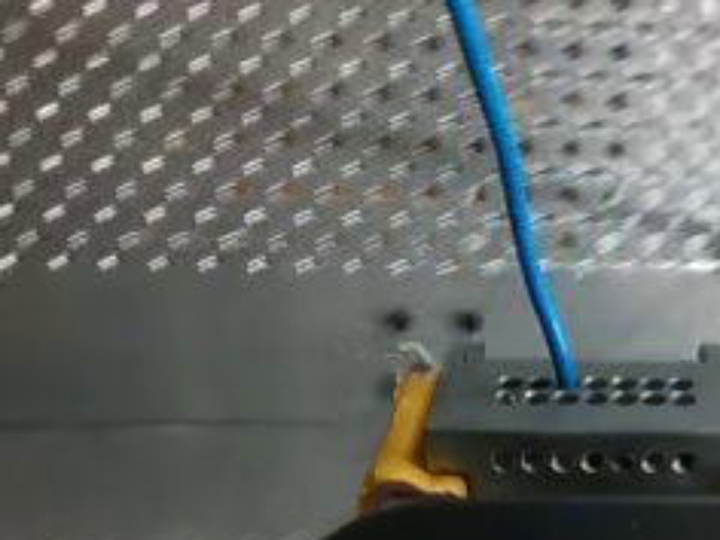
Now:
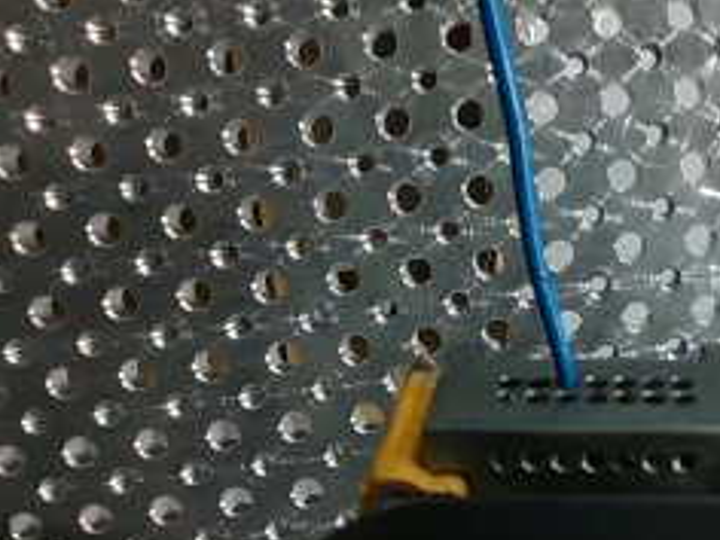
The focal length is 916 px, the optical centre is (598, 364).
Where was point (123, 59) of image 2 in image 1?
out of view
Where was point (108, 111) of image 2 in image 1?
out of view
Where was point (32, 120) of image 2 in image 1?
out of view
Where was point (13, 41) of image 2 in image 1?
out of view
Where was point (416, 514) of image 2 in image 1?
on the gripper
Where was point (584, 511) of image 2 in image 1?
on the gripper
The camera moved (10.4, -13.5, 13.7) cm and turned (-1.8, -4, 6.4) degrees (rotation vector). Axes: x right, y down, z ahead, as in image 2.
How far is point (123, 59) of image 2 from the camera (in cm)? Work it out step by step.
Same point in image 1: out of view, so can't triangulate
Estimated depth ≈ 23.9 cm
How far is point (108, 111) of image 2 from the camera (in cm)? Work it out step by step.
Same point in image 1: out of view, so can't triangulate
Estimated depth ≈ 24.2 cm
